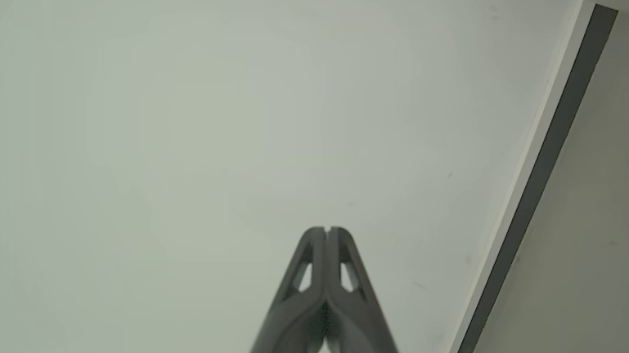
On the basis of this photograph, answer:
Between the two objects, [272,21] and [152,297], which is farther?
[152,297]

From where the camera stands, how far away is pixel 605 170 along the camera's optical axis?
61.4 cm

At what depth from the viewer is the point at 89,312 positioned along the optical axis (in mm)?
869

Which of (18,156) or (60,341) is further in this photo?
(60,341)

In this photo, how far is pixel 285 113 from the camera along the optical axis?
682 millimetres

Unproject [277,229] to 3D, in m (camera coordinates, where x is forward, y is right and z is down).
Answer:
(0.787, -0.073, 0.104)

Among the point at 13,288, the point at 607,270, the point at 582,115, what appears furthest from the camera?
the point at 13,288

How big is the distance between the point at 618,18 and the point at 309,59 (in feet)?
1.582

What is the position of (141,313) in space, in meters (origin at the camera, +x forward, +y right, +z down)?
(0.875, -0.382, 0.302)

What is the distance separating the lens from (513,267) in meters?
0.836

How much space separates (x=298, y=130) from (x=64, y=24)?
37.6 cm

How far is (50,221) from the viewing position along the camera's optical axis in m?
0.763

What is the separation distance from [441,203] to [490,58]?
0.272m

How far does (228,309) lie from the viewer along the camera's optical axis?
88.0 centimetres

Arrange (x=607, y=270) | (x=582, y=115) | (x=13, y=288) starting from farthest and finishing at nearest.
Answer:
(x=13, y=288) > (x=582, y=115) > (x=607, y=270)

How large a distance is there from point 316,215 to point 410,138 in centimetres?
22.7

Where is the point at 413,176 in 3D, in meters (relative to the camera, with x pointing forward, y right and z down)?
(0.742, 0.183, 0.001)

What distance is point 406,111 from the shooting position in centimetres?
68.6

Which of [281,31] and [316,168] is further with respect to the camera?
[316,168]

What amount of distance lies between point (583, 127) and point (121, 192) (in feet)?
2.699

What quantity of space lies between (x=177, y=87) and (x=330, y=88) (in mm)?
243

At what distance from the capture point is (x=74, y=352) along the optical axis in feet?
3.028

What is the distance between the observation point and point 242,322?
89.7 cm
